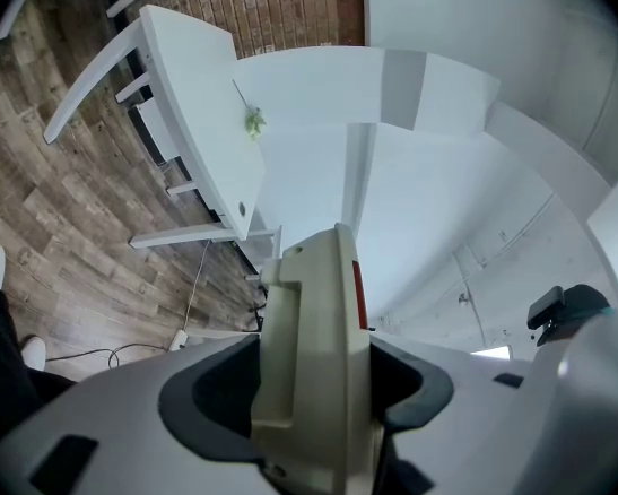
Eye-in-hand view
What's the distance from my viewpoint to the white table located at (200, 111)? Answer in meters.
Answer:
The depth at the white table located at (200, 111) is 0.34 meters.
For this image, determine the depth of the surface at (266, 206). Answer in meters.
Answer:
The distance between the lens and the surface at (266, 206) is 1.39 meters.
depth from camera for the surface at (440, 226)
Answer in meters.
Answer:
In camera coordinates, the surface at (440, 226) has a depth of 1.50 meters.
